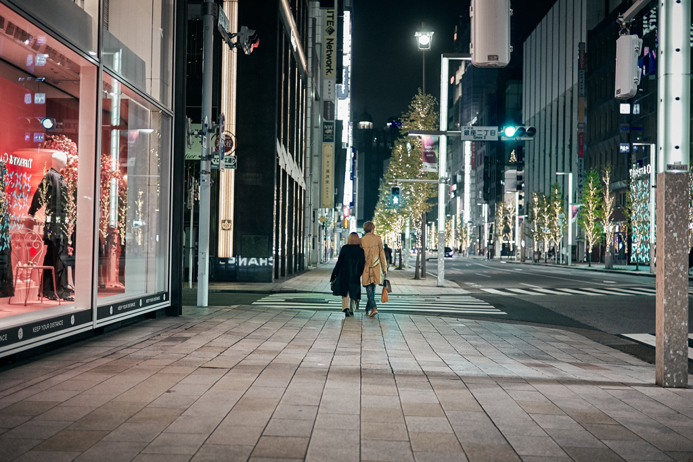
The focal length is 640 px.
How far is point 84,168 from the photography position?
348 inches

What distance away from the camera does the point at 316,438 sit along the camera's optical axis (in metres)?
4.51

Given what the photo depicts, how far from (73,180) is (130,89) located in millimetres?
1820

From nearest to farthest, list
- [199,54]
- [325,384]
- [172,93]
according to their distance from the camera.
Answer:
1. [325,384]
2. [172,93]
3. [199,54]

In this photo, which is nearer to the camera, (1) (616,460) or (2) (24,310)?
(1) (616,460)

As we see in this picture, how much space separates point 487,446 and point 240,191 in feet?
65.8

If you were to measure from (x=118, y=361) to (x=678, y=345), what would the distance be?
238 inches

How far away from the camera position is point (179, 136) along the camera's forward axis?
41.9 ft

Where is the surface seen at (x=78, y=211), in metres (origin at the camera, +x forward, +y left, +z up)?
(8.84, 3.69, 0.27)

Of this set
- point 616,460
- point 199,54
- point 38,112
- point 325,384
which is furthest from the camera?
point 199,54

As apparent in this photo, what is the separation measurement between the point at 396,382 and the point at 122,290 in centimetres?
619

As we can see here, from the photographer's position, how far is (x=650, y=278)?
3412cm

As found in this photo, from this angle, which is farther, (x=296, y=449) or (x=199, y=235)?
(x=199, y=235)

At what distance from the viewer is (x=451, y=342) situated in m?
9.85

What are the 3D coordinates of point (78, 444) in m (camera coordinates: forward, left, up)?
(4.27, 1.78, -1.42)

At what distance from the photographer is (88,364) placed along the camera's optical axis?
7.12 meters

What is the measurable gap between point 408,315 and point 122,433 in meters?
9.87

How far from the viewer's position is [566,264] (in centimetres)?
6347

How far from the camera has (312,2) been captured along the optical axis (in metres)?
45.3

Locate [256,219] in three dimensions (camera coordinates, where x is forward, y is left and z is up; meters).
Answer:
(23.55, 3.28, 0.42)

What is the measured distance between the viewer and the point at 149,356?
7.73 metres

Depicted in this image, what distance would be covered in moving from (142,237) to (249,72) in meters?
13.6

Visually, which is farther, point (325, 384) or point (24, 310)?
point (24, 310)
